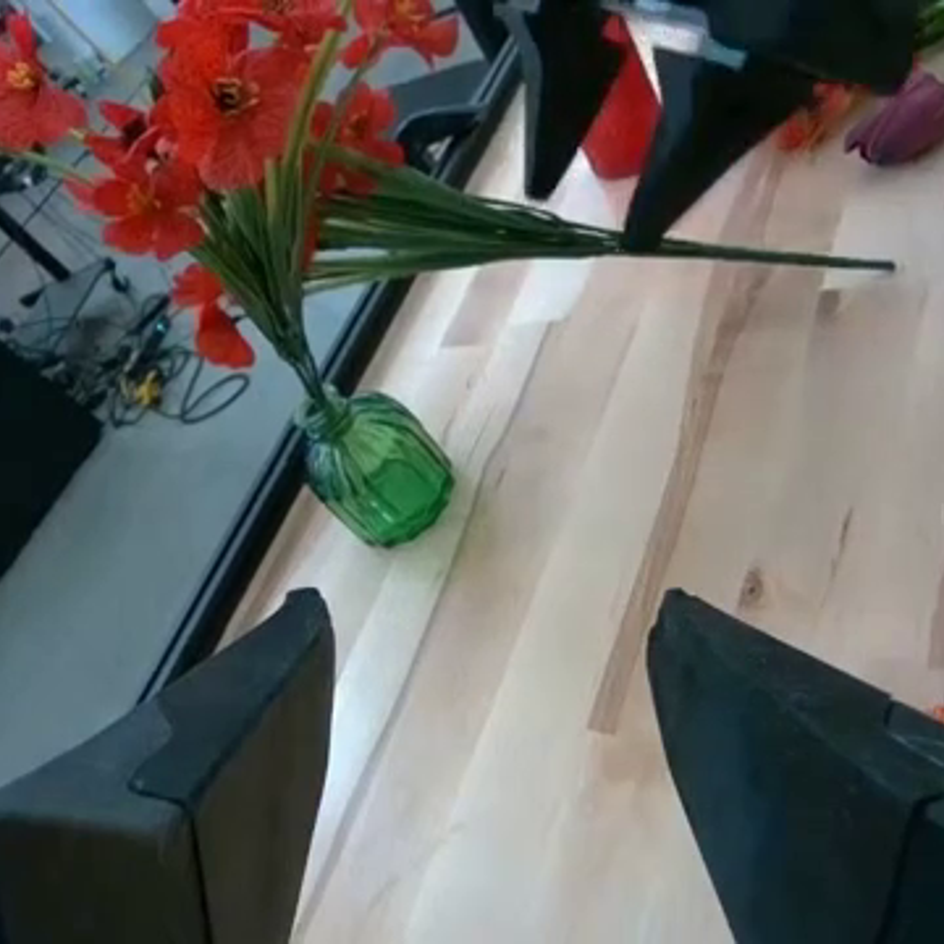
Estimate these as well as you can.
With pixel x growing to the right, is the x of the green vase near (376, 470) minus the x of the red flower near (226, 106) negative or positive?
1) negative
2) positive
2
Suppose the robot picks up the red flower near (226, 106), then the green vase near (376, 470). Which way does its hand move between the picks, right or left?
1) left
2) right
2
